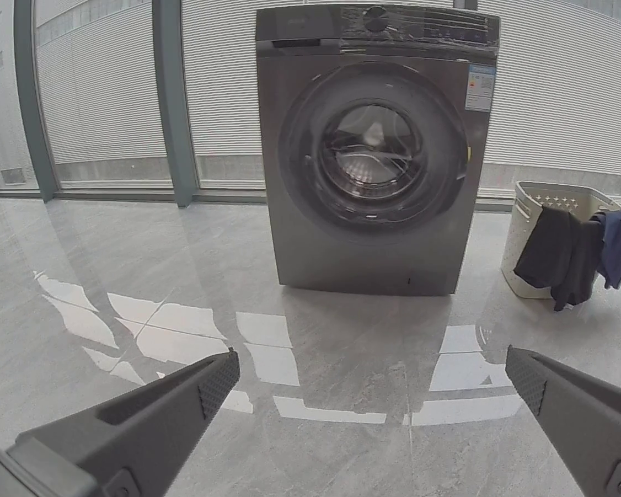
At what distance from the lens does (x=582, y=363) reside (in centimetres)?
56.5

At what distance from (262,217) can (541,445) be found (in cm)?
141.8

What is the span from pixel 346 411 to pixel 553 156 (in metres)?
1.666

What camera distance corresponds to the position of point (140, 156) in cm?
168.6

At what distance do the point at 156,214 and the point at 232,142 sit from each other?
1.993 feet

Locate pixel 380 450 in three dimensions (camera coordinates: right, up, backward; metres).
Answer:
(0.128, -0.432, -0.535)

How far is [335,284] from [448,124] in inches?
23.36

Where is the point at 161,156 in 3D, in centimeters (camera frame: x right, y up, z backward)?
(-93.4, 53.4, -165.5)

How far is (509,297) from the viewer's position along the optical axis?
838 millimetres

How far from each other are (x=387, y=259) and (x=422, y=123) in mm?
408

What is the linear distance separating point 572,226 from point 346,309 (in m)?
0.731

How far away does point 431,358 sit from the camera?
0.709m

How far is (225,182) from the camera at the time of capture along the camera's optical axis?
1696 mm

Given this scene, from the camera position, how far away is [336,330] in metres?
0.835

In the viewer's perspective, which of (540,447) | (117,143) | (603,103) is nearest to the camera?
(540,447)

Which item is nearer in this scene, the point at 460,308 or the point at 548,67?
the point at 460,308

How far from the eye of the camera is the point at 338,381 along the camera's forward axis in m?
0.693

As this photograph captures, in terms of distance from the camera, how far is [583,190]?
0.755m

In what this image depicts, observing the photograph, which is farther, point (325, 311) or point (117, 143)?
point (117, 143)

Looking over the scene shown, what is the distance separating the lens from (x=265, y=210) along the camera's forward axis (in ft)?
5.122

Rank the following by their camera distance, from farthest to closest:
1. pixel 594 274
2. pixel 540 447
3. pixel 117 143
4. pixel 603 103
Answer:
pixel 117 143
pixel 603 103
pixel 594 274
pixel 540 447

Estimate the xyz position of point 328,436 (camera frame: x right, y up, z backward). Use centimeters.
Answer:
(2.5, -41.1, -57.9)

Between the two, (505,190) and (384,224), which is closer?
(384,224)
